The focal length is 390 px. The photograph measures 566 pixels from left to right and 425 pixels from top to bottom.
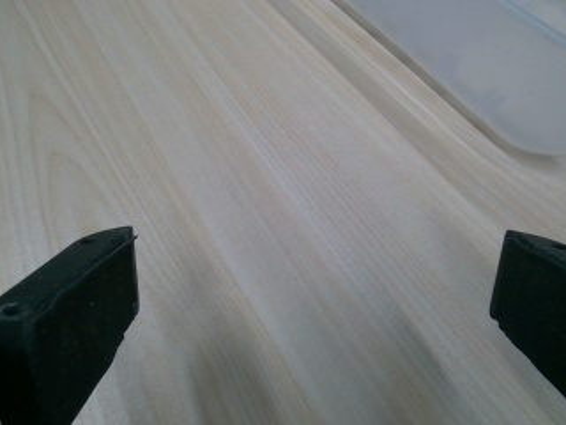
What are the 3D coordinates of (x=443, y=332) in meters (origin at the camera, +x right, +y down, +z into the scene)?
(0.050, 0.037, 0.121)

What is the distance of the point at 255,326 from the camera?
12.2 cm

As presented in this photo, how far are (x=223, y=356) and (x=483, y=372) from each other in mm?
78

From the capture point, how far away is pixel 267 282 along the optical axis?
129 mm

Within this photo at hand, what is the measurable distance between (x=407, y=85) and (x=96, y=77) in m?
0.15

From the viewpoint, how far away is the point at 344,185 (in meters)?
0.15

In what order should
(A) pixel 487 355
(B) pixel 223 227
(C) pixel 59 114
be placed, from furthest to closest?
(C) pixel 59 114
(B) pixel 223 227
(A) pixel 487 355

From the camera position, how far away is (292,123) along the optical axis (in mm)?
166

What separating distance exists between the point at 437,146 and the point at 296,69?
74mm

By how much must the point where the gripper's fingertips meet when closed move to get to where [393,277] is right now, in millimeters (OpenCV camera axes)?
(31, 15, 18)

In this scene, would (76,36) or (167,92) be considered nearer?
(167,92)

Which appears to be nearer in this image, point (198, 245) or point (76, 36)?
point (198, 245)

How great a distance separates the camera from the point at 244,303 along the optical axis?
0.13 m

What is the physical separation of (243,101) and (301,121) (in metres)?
0.03

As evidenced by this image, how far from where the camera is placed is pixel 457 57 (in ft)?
0.51

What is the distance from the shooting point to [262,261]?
13.3 cm

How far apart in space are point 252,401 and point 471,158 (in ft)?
0.41

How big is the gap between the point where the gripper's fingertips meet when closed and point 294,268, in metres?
0.02

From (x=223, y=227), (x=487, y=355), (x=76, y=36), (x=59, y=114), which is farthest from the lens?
(x=76, y=36)

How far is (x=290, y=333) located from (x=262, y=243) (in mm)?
33

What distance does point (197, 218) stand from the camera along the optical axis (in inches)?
5.58

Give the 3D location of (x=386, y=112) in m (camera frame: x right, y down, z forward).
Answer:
(0.045, -0.044, 0.170)

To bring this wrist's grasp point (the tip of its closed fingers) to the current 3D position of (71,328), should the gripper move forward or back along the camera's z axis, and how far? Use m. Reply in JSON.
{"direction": "back", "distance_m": 0.048}

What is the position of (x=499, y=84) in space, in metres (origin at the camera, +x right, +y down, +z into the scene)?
(0.081, -0.048, 0.144)

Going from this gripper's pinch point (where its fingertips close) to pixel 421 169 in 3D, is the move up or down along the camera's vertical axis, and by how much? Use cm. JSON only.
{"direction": "up", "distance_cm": 2.4}

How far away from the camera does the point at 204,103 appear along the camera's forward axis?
0.17 metres

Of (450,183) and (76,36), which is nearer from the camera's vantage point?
(450,183)
